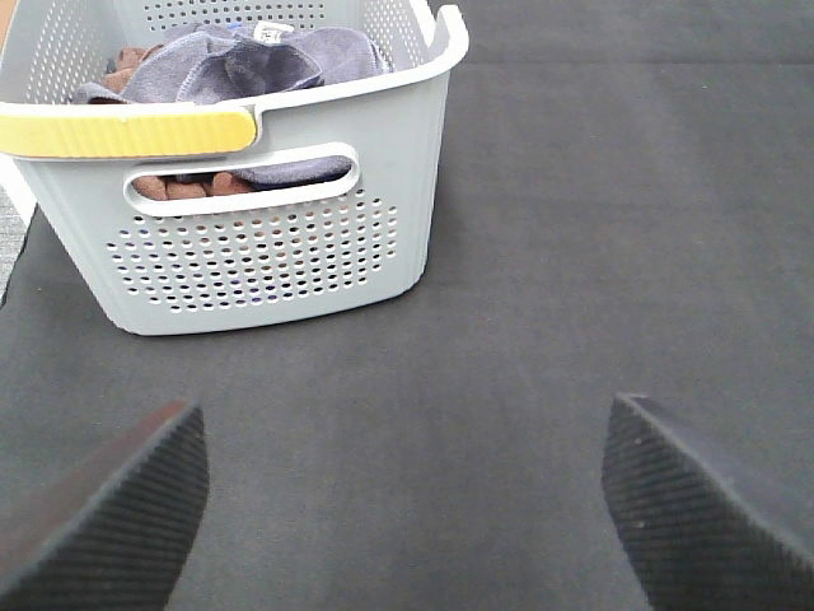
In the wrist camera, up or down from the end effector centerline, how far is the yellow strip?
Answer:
up 1.3 in
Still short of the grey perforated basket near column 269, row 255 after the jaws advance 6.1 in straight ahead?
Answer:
yep
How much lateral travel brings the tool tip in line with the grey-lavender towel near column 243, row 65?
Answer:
left 4.6 in
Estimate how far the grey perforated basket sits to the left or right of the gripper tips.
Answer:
left 3.1 in
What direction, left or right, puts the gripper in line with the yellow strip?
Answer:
left
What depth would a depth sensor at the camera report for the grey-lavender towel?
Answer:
roughly 19.0 in
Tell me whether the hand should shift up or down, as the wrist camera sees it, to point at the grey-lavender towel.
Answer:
up
